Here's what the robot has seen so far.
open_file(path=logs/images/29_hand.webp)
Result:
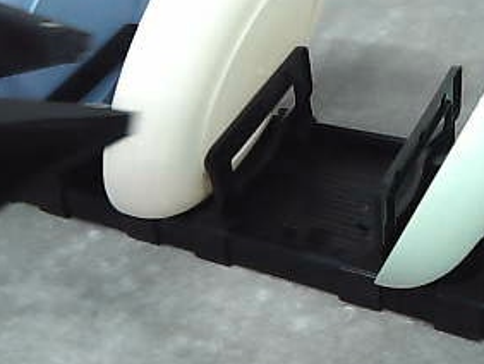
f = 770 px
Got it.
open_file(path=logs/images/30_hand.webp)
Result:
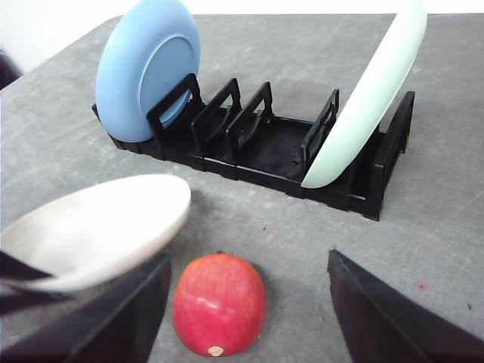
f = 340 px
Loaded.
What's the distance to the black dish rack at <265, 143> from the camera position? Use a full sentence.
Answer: The camera is separated from the black dish rack at <265, 143> by 18 in.
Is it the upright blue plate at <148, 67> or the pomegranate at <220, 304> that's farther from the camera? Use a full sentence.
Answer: In this photo, of the upright blue plate at <148, 67> and the pomegranate at <220, 304>, the more distant one is the upright blue plate.
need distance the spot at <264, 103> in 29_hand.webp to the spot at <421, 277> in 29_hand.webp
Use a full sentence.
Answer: In the real scene, the spot at <264, 103> in 29_hand.webp and the spot at <421, 277> in 29_hand.webp are separated by 6 in, point to point.
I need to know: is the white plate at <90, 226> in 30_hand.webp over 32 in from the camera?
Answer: nope
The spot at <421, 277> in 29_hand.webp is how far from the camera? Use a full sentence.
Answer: Seen from the camera, the spot at <421, 277> in 29_hand.webp lies at a depth of 12 in.
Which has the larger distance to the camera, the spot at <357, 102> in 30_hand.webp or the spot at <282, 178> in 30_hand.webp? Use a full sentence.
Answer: Given the spot at <357, 102> in 30_hand.webp and the spot at <282, 178> in 30_hand.webp, the farther one from the lens is the spot at <282, 178> in 30_hand.webp.
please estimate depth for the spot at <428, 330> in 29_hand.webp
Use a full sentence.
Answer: Measured from the camera, the spot at <428, 330> in 29_hand.webp is 15 in away.
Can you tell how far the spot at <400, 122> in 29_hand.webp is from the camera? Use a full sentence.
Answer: The range from the camera to the spot at <400, 122> in 29_hand.webp is 20 in.
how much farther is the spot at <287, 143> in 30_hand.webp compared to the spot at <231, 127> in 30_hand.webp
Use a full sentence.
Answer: The spot at <287, 143> in 30_hand.webp is farther from the camera than the spot at <231, 127> in 30_hand.webp by 3 in.
